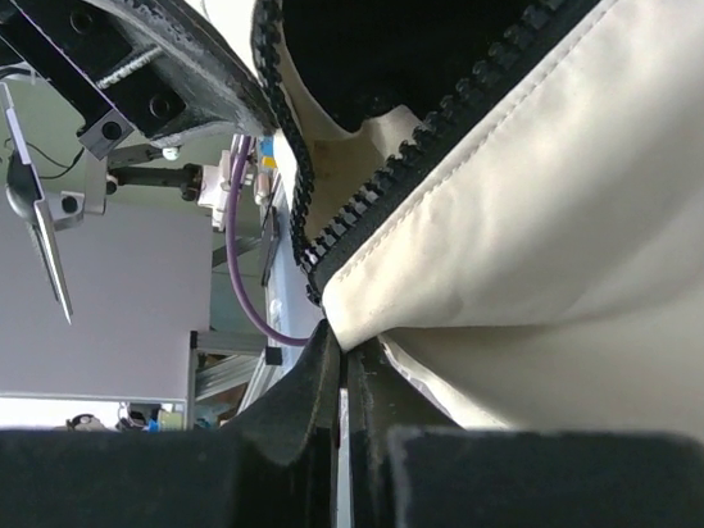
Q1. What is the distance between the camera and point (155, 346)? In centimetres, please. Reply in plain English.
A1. Measured from the camera, point (155, 346) is 242.7 centimetres away.

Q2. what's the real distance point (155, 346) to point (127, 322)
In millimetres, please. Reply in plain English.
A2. The direct distance between point (155, 346) and point (127, 322) works out to 184 millimetres.

